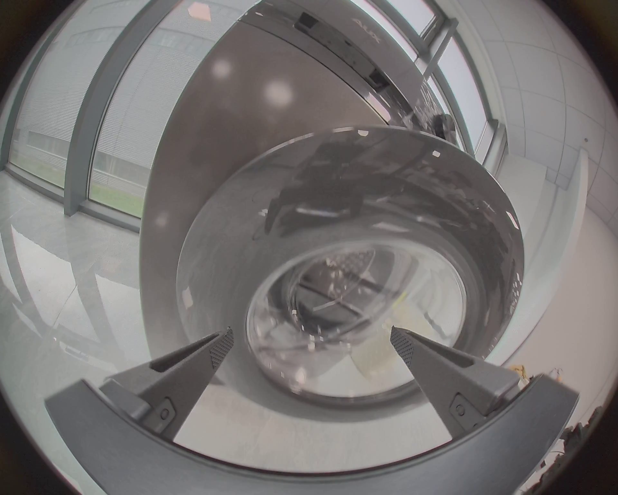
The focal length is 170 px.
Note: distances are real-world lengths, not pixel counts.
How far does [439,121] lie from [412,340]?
298 mm

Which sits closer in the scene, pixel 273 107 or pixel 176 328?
pixel 273 107

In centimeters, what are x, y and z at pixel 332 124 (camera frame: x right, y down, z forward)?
(2.4, -12.9, 15.1)

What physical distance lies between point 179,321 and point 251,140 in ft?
0.909

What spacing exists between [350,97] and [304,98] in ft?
0.169

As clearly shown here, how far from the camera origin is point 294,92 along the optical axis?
123 mm

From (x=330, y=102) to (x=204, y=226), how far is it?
0.573 ft

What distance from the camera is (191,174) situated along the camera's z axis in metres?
0.133

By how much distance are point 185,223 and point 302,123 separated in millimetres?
158

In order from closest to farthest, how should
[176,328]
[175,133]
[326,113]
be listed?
[175,133] → [326,113] → [176,328]

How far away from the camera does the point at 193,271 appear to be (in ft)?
0.493

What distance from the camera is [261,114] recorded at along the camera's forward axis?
12.7cm

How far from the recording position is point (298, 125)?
14.2 cm

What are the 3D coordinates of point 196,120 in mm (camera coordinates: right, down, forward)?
(-102, -115, 110)

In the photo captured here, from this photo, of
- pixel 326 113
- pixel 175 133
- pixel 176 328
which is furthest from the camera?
pixel 176 328

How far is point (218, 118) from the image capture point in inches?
4.57

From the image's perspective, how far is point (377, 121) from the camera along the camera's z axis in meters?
0.160

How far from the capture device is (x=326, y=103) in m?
0.137

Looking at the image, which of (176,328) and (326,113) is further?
(176,328)

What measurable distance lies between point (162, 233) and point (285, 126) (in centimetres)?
17.3

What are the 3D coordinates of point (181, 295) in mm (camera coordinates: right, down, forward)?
(-148, 55, 159)

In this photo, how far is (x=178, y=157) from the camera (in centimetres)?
12.0
